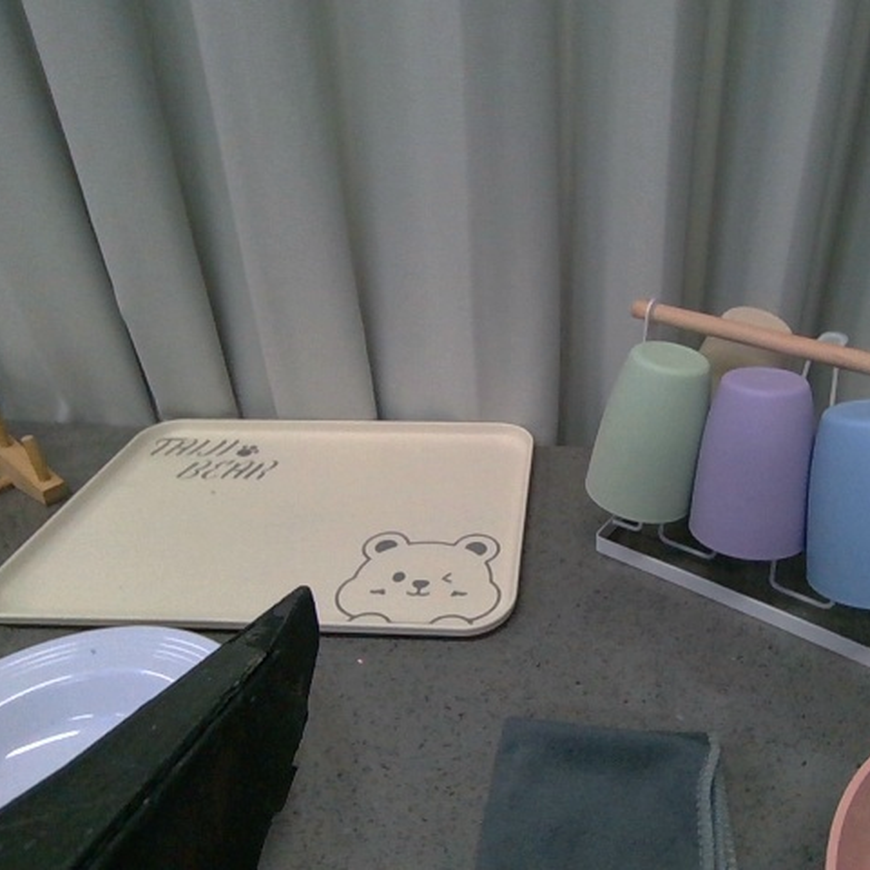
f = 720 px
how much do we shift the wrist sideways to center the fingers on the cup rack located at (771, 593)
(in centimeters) Taken left-right from the claw, the cup rack located at (771, 593) is located 14.8 cm right.
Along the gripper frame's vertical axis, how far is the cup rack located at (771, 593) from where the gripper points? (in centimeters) The TCP, moving up or down in the tool frame to center on the cup rack located at (771, 593), needs to go 26.4 cm down.
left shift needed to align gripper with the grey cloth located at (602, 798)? No.
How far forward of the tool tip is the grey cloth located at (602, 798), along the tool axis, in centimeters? The grey cloth located at (602, 798) lies ahead of the gripper tips, along the gripper axis, by 14.8 cm.
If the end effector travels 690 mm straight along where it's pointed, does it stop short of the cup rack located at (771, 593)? No.
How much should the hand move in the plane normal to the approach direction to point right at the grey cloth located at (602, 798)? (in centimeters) The in-plane displacement from the gripper axis to the grey cloth located at (602, 798) amounts to 2.3 cm right and 26.6 cm down.
